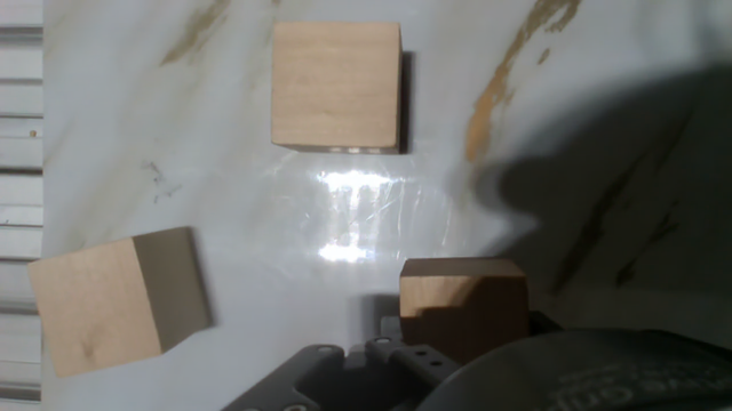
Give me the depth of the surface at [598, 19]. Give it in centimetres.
24.0 centimetres or so.
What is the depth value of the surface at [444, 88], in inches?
The surface at [444, 88] sits about 9.7 inches away.
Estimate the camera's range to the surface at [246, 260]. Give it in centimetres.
25.7 centimetres or so.
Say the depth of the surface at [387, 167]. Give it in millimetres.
Roughly 250 millimetres from the viewpoint.
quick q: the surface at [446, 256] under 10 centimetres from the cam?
no
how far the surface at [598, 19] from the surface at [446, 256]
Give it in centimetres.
Just about 13.0 centimetres.
